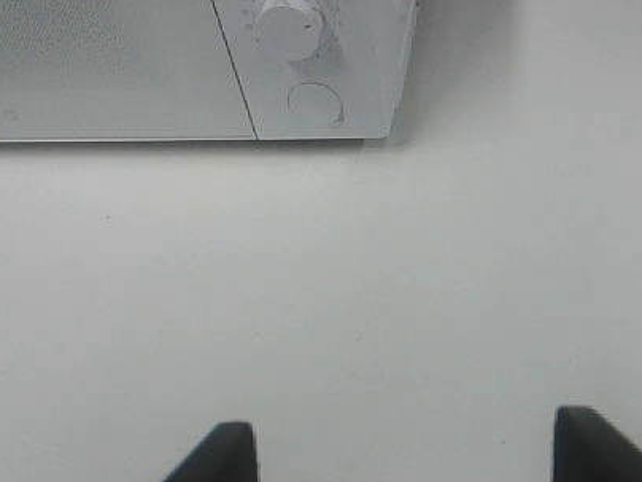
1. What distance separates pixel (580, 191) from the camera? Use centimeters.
48.2 cm
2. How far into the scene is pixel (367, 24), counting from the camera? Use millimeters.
455 mm
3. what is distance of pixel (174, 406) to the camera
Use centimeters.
43.1 cm
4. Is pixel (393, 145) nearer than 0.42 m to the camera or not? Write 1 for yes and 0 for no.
0
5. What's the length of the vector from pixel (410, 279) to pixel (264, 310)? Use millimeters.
87 mm
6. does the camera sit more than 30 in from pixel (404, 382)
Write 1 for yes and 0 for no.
0
